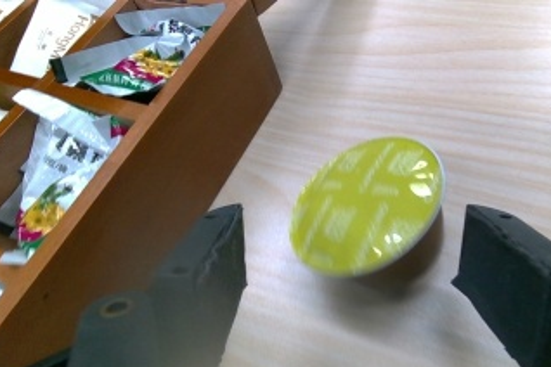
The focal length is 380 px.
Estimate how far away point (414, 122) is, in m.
0.171
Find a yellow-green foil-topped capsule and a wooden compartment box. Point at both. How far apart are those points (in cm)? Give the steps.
Yellow-green foil-topped capsule: pixel (368, 208), depth: about 12.2 cm
Wooden compartment box: pixel (153, 173), depth: about 13.6 cm
Offset across the image: about 7.7 cm
Depth offset = 13.6 - 12.2 = 1.4 cm
Straight-line distance = sqrt(offset across the image^2 + depth offset^2) = sqrt(7.7^2 + 1.4^2) = 7.8 cm
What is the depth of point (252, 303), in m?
0.146
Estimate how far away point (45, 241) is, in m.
0.113
